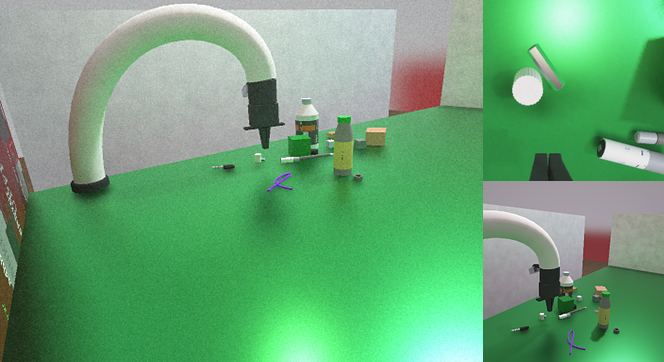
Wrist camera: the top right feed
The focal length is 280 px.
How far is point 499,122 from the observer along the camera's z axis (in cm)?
18.7

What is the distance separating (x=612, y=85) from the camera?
191 mm

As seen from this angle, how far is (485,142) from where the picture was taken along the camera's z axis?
0.190 meters

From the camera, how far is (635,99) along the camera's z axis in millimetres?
196

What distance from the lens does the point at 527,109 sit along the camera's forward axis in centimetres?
18.7

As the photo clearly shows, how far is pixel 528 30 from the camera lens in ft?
0.569
